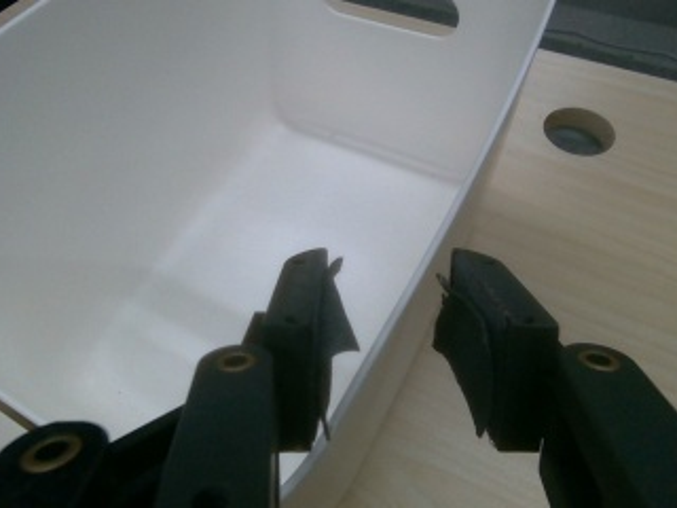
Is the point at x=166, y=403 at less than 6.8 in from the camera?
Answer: No
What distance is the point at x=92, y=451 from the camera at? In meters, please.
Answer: 0.057 m
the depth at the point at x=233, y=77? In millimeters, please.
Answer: 299 mm
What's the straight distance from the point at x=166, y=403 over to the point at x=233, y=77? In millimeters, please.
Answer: 202 mm
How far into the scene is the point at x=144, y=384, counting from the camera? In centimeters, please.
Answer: 24.5 cm
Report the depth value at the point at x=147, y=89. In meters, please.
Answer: 0.256 m
